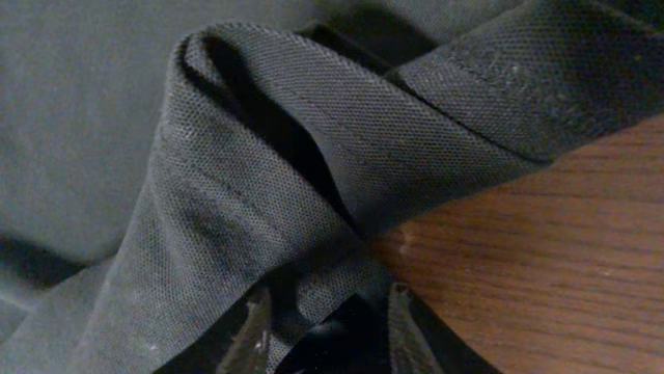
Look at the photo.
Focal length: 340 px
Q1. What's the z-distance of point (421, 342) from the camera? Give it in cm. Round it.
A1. The camera is 6 cm from point (421, 342).

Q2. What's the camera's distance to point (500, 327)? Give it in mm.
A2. Approximately 94 mm.

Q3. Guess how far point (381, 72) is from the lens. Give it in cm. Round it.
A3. Close to 10 cm.

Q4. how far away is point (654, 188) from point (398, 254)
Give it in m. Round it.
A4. About 0.07 m.

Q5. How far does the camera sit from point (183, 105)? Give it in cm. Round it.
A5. About 7 cm.

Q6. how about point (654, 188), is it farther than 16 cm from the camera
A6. No.

